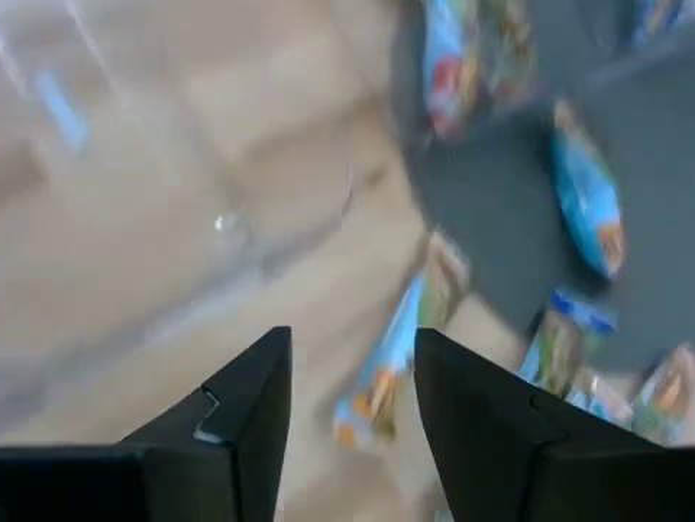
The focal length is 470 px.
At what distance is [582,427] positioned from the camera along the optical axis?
0.065m

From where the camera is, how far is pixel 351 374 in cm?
26.6

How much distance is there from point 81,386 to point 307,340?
0.115 m

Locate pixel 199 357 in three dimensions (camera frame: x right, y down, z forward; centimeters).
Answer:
(-7.6, 4.9, 23.4)

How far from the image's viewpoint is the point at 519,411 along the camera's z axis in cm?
6.9

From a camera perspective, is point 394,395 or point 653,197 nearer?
point 394,395

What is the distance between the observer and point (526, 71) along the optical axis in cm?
34.8

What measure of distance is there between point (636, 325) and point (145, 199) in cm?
35.1

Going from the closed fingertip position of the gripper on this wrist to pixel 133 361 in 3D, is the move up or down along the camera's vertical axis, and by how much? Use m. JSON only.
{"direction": "down", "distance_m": 0.029}

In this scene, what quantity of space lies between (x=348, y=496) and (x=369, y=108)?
23.0cm

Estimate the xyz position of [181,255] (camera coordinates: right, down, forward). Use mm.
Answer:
(-87, -3, 239)

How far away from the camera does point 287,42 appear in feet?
0.933

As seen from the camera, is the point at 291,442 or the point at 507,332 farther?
the point at 507,332

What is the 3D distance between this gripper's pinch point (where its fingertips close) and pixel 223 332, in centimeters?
14.8

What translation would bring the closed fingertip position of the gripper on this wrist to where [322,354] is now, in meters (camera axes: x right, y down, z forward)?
(-0.016, 0.032, 0.151)

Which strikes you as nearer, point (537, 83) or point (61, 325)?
point (61, 325)

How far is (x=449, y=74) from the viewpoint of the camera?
298 mm

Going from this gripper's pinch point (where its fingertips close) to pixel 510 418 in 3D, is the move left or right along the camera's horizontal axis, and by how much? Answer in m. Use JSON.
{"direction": "right", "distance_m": 0.021}

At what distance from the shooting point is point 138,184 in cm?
23.5

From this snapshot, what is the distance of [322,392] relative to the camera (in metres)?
0.257

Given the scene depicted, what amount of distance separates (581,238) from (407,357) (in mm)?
163

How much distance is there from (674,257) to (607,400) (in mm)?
144

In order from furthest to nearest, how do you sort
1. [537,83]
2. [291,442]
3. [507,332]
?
[537,83]
[507,332]
[291,442]

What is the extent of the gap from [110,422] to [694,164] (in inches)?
19.02

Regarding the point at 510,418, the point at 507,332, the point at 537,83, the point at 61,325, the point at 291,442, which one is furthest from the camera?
the point at 537,83

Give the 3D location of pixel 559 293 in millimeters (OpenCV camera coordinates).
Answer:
(143, 22, 329)

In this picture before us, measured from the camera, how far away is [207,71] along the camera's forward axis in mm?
261
